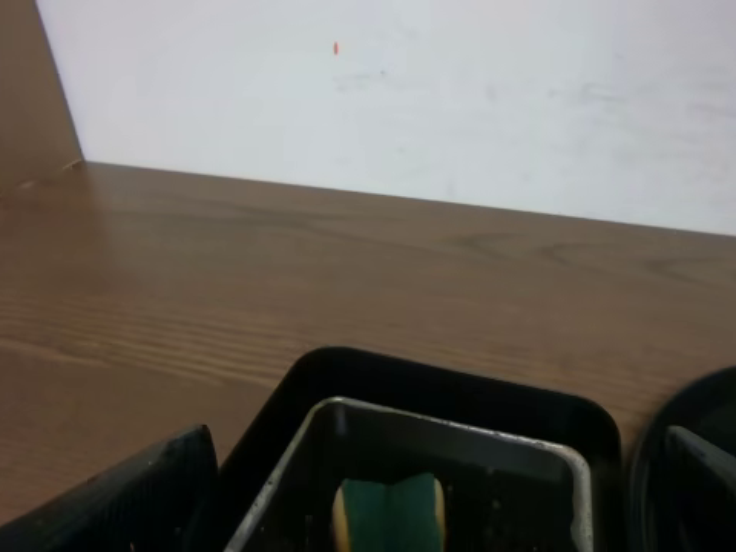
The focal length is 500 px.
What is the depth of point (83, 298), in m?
0.407
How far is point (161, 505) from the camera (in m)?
0.078
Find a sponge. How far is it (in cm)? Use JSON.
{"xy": [388, 515], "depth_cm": 22.9}
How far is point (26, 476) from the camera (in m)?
0.268
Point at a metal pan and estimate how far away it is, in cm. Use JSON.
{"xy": [514, 477], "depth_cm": 28.3}
